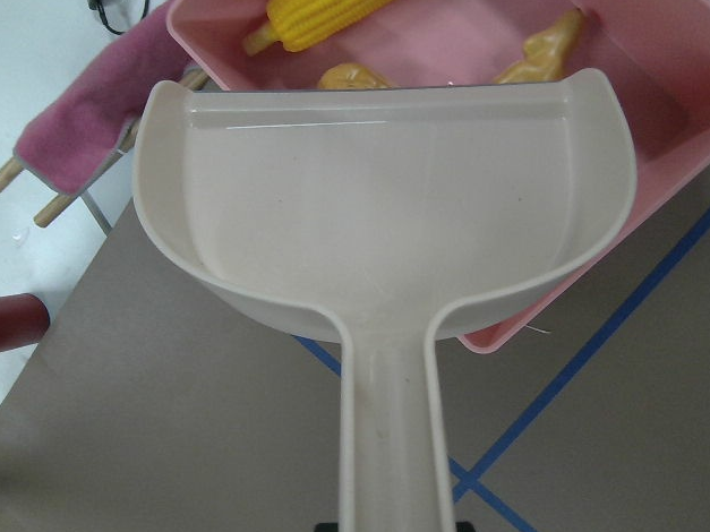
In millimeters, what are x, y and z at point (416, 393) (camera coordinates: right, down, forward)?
(17, 36, 148)

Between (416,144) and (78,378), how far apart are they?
1.460 feet

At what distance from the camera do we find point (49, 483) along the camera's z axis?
0.537 meters

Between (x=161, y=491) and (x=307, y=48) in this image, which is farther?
(x=161, y=491)

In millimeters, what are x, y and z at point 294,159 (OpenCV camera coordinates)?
(-27, -48, 235)

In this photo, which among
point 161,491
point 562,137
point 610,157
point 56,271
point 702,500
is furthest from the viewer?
point 56,271

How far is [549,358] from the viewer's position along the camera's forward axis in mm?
426

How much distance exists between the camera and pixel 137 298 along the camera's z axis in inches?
19.64

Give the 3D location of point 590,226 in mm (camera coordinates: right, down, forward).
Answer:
(92, -15, 206)

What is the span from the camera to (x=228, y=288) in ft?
0.502

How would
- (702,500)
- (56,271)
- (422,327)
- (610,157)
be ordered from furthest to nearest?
1. (56,271)
2. (702,500)
3. (610,157)
4. (422,327)

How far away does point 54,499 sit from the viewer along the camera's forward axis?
537mm

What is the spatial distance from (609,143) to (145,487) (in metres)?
0.506

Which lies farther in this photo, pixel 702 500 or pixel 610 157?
pixel 702 500

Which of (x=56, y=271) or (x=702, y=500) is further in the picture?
(x=56, y=271)

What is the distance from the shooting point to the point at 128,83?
0.464m

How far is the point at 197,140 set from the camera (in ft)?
0.780

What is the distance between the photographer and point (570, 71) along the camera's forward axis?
404mm

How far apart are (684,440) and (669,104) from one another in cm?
25.9

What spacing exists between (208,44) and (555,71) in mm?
256

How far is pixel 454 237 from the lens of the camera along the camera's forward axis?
220mm

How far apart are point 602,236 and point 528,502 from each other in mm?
337

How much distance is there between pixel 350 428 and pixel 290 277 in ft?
0.288
